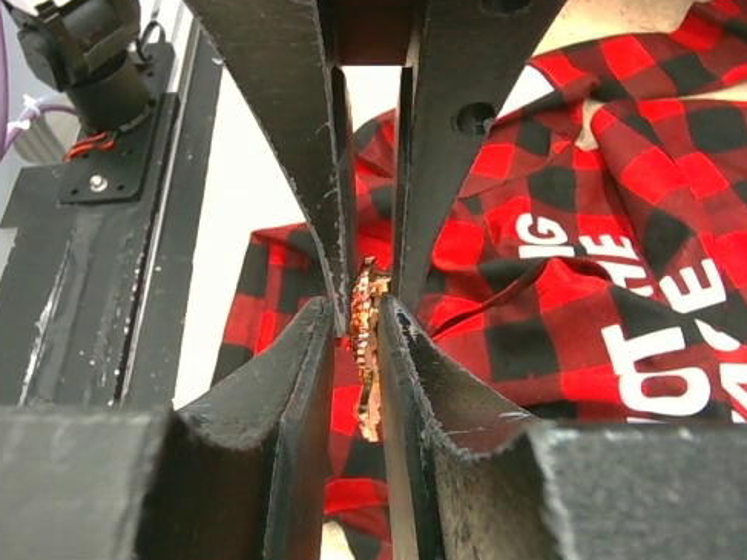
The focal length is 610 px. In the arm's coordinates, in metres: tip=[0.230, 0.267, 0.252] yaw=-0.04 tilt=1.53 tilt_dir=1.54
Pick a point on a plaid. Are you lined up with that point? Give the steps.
Plaid: pixel (644, 276)
Where the gripper would land if it went straight down: (356, 324)
Offset right in the image ≈ 0.165 m
Offset up in the image ≈ 0.137 m
Image right, in the arm's axes = (cos(yaw), sin(yaw)) = (cos(-0.04), sin(-0.04)) = (0.999, -0.040)
Image up, in the arm's axes = (-sin(yaw), cos(yaw)) = (0.040, 0.999)
Move = offset right × image right + offset up × image up = 0.165 × (0.999, -0.040) + 0.137 × (0.040, 0.999) = (0.170, 0.130) m
New position = tip + move = (0.230, 0.267) + (0.170, 0.130) = (0.400, 0.397) m
Length of the move = √(0.170² + 0.130²) = 0.214 m
Lined up (within 0.02 m)? 0.214 ≥ 0.02, so no
